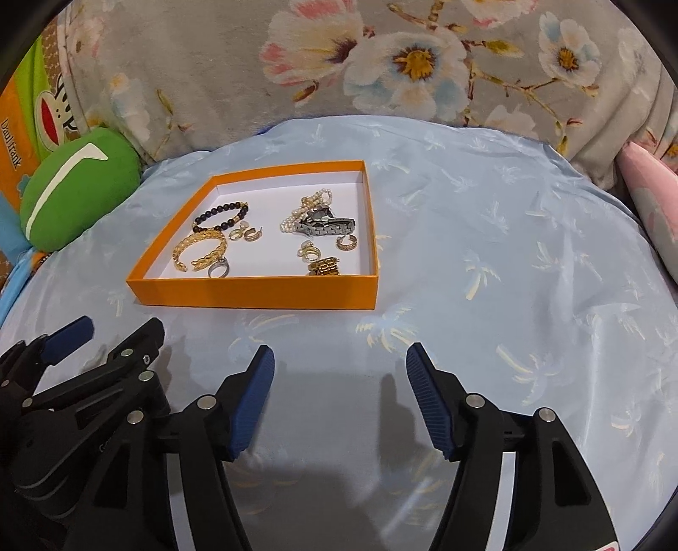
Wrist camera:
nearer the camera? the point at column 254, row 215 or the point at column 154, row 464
The point at column 154, row 464
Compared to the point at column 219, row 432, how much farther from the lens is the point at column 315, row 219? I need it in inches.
~7.1 in
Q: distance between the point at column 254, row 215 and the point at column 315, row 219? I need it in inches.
~3.3 in
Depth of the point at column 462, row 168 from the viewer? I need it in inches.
~12.3 in
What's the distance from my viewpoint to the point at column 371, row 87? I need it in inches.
~14.1 in
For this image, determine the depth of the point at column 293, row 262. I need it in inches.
~8.6 in
